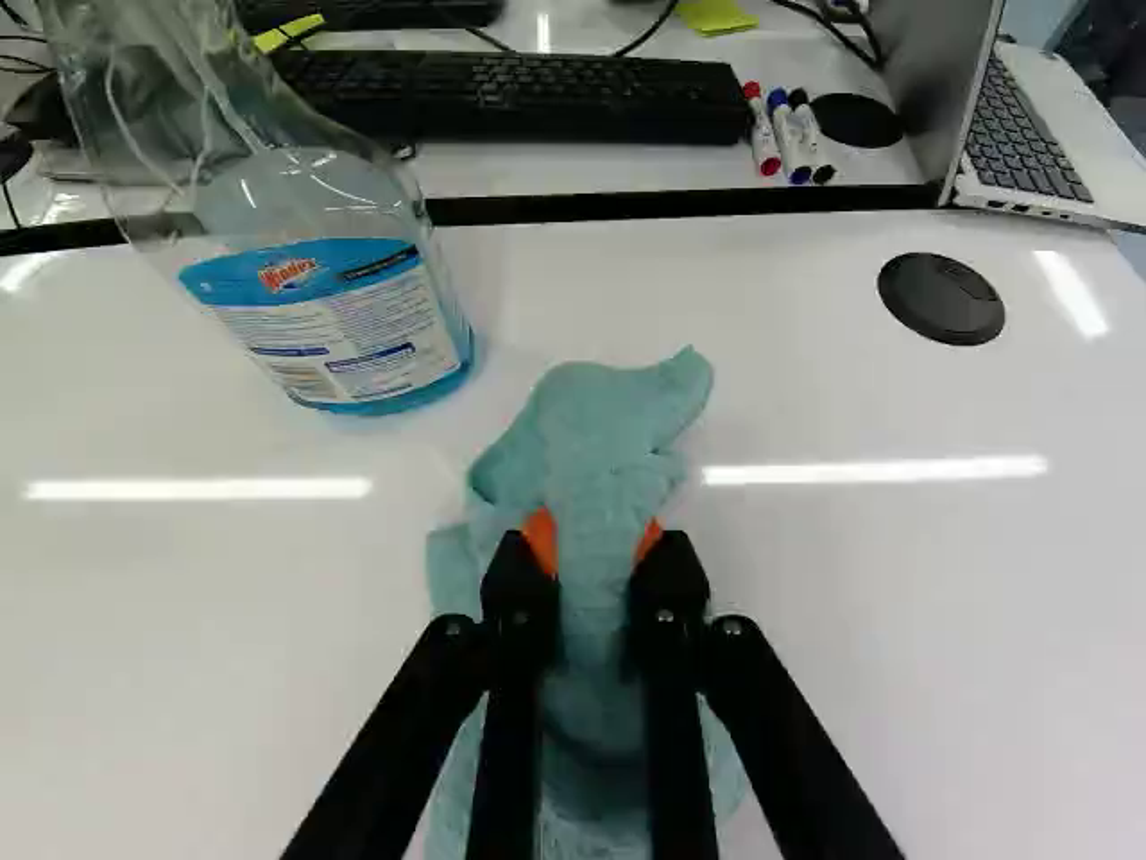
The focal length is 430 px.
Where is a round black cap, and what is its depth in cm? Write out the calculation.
Location: (944, 298)
Opposite edges: (881, 269), (1001, 329)
Apparent size = sqrt((1001 - 881)^2 + (329 - 269)^2) = 134 px
Real size ≈ 9.1 cm
Depth = focal length * real size / apparent size = 430 * 9.1 / 134 = 29.2 cm
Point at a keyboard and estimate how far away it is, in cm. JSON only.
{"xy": [521, 97], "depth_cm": 35.9}
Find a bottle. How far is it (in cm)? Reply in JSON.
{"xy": [357, 343], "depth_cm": 20.6}
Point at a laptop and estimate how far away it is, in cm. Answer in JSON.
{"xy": [1021, 135], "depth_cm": 37.2}
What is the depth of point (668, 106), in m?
0.362
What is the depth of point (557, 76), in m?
0.378
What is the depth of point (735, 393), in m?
0.274
